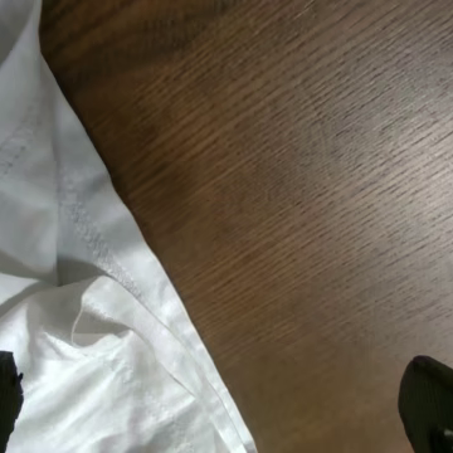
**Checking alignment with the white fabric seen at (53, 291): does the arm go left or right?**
left

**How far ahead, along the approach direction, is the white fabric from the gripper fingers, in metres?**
0.054 metres

